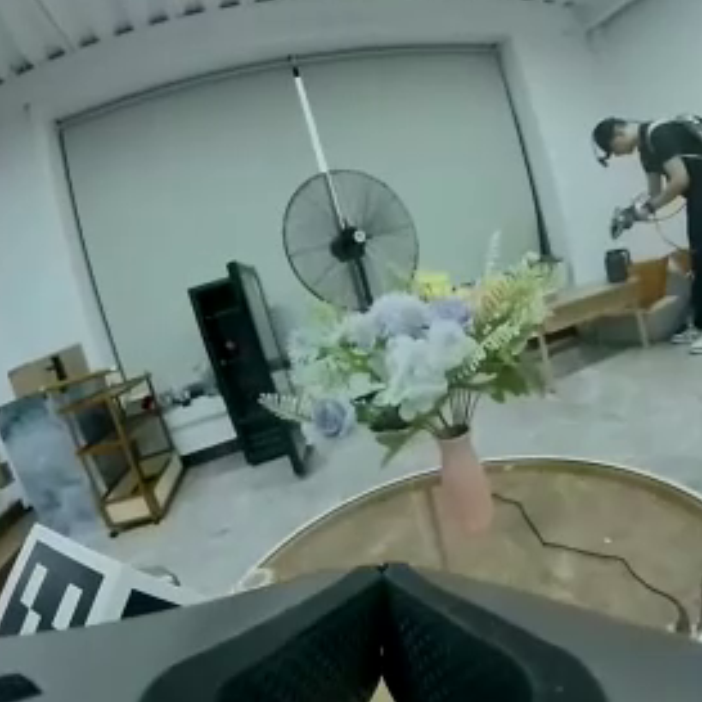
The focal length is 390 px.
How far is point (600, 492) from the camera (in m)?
0.494
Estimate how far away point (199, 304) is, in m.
1.888
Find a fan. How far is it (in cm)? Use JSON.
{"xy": [345, 230], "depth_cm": 193.9}
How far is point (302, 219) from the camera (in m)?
1.887
